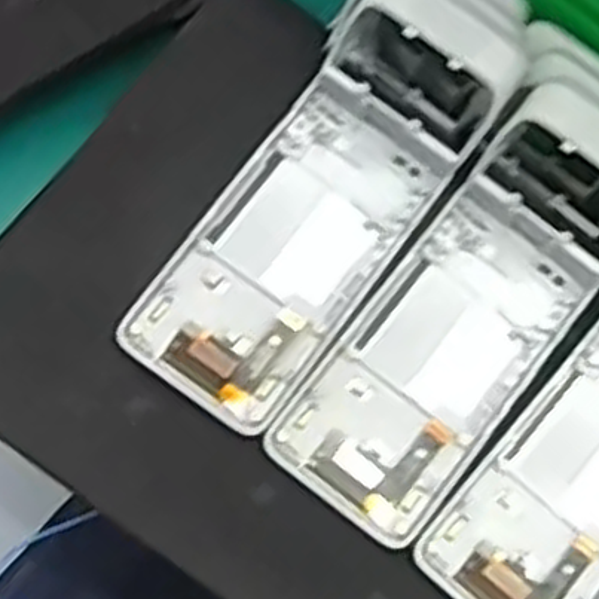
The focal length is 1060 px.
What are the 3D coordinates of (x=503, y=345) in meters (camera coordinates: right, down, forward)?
(0.096, 0.022, 0.502)

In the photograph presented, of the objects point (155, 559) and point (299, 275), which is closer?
point (299, 275)

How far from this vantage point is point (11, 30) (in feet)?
1.751

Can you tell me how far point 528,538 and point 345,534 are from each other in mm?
84

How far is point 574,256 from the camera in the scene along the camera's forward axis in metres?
0.506

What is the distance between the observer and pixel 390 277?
50.4 cm

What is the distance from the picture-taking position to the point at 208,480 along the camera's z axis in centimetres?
47.3

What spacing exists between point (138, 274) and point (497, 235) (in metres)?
0.172

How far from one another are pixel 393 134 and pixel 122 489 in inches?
8.47

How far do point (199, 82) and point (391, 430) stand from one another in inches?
7.47

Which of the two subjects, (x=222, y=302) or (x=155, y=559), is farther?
(x=155, y=559)

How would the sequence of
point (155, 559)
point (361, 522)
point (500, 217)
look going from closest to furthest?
point (361, 522)
point (500, 217)
point (155, 559)

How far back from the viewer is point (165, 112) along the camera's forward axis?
515 mm

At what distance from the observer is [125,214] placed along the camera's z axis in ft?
1.618

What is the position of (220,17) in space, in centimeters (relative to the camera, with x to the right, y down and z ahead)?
(-3.9, -13.6, 53.3)

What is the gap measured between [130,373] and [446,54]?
0.204 meters

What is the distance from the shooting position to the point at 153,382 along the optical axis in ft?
1.552

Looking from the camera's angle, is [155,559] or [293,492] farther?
[155,559]

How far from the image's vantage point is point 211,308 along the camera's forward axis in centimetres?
48.8

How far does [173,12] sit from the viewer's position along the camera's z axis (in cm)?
54.8

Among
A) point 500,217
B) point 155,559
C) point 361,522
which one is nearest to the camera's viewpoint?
point 361,522

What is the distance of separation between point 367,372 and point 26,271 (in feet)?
0.536

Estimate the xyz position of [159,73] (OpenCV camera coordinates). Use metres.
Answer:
(-0.068, -0.109, 0.527)
